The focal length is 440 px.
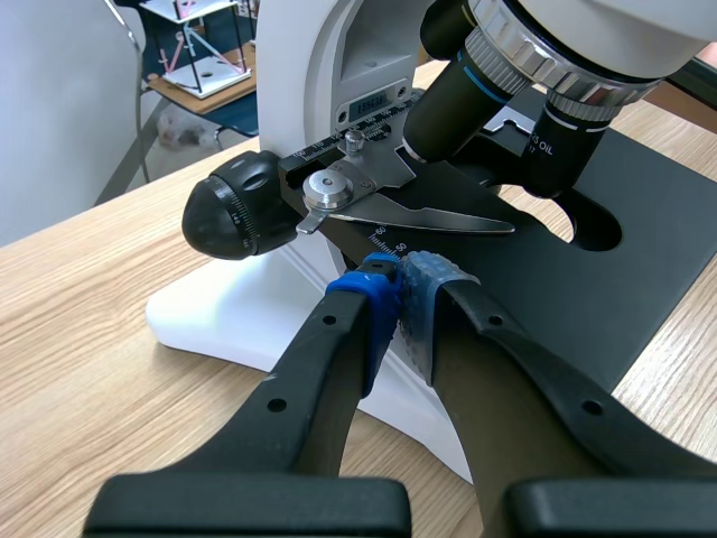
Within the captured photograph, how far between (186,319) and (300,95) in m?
0.169

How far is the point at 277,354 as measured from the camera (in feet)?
0.912

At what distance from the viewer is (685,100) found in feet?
2.400

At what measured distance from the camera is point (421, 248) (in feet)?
0.490

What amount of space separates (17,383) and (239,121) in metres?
0.838

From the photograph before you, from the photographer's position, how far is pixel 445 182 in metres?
0.170

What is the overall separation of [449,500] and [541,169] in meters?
0.215

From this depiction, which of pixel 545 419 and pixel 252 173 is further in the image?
pixel 252 173

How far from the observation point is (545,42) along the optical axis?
0.110m

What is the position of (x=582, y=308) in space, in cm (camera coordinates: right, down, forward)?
(6.9, 1.0, 13.9)

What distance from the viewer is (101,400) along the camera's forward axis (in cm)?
29.7

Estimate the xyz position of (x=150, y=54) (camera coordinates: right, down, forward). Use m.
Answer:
(-0.536, -0.565, 1.105)

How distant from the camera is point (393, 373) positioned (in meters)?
0.253

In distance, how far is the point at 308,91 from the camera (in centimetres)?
19.0

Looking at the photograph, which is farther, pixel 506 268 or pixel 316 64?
pixel 316 64

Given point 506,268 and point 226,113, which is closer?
point 506,268

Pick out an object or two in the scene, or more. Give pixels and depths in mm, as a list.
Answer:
- stage clip [417,214]: 158 mm
- objective lenses [471,91]: 131 mm

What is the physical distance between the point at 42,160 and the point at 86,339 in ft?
3.524
